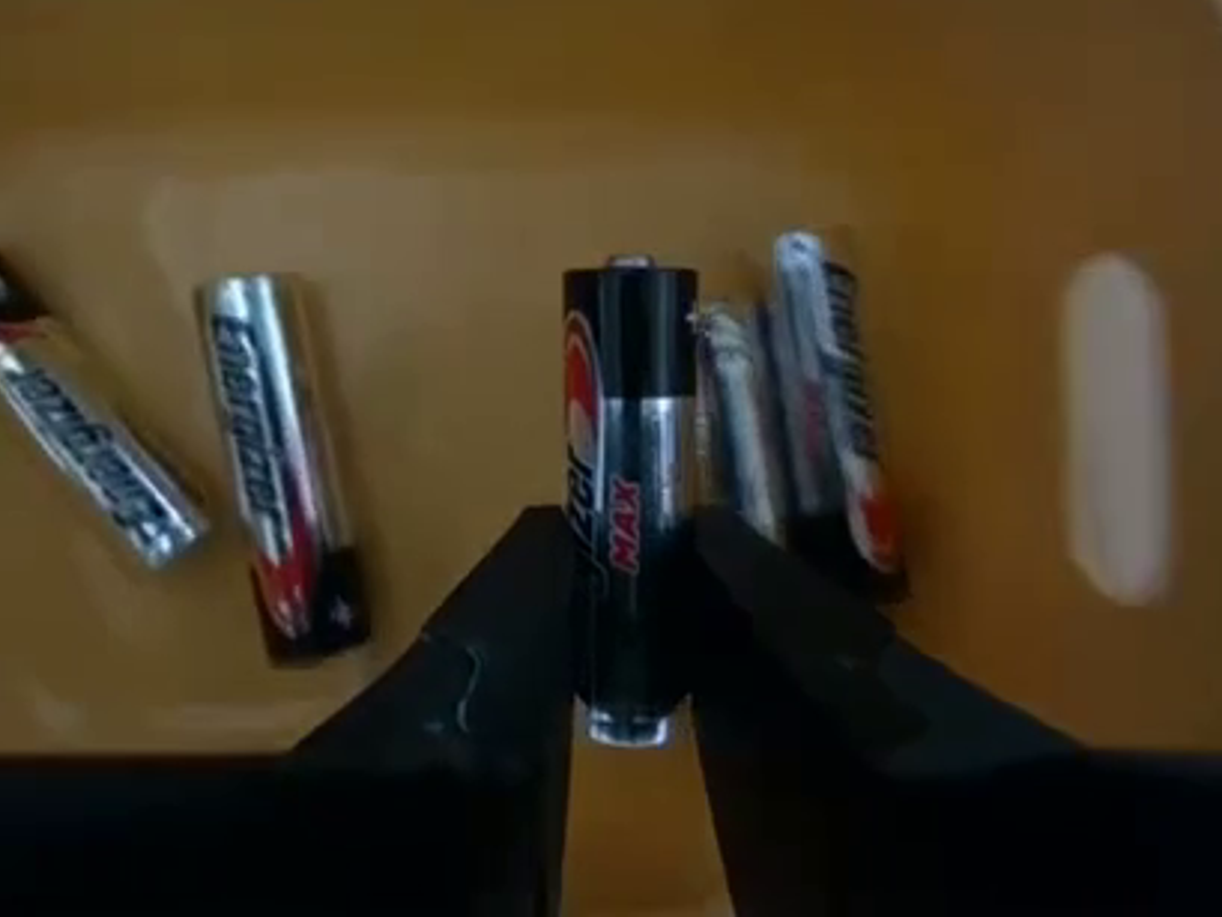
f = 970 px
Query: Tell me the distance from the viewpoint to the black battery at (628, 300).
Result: 3.6 inches
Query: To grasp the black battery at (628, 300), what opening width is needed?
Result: 0.5 inches
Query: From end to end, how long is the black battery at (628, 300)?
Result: 1.8 inches
